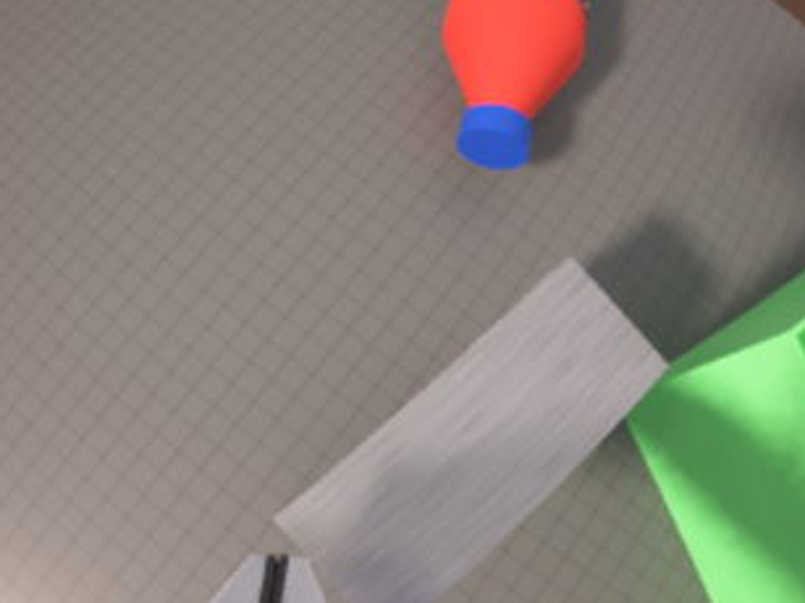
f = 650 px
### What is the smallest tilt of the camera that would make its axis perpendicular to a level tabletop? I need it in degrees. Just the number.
17

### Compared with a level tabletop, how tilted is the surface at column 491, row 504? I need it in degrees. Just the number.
0

